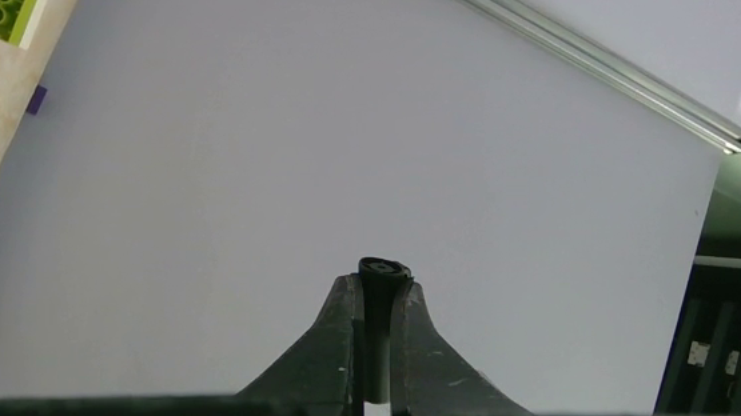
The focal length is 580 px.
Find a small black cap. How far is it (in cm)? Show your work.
Pixel: (385, 279)
Edges: (385, 260), (385, 402)
Size in pixels = 402 − 260 = 142 px
True size ≈ 3.4 cm
Distance from the camera = focal length × true size / size in pixels = 580 × 3.4 / 142 = 13.9 cm
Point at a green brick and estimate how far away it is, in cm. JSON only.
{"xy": [8, 4], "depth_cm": 41.9}
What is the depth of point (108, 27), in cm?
67.2
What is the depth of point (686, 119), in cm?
88.8
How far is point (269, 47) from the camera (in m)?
0.724
